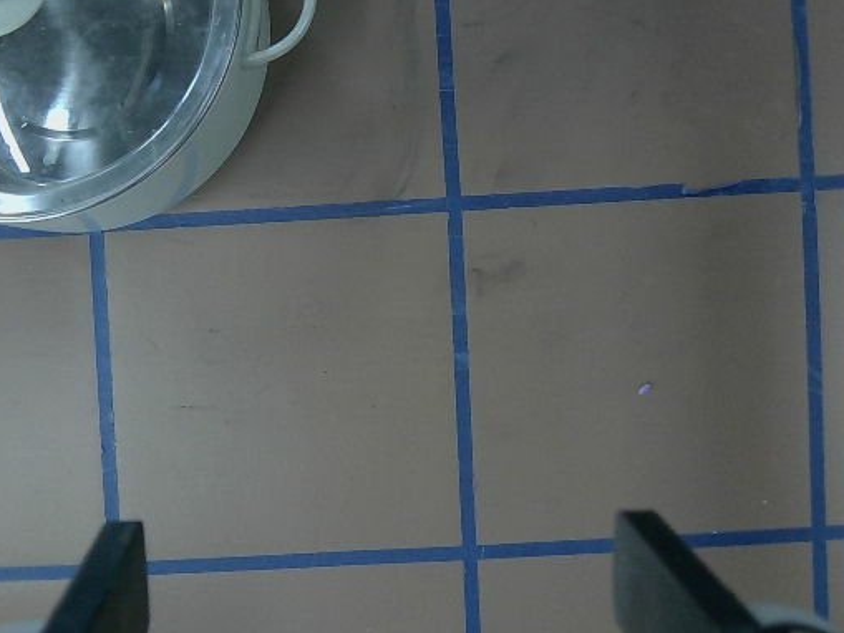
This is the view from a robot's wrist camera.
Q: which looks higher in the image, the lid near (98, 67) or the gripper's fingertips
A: The lid near (98, 67)
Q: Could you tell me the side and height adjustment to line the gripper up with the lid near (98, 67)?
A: 14.2 cm left and 13.8 cm up
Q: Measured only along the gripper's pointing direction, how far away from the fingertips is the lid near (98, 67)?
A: Approximately 30.7 cm
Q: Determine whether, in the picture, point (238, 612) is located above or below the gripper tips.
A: Below
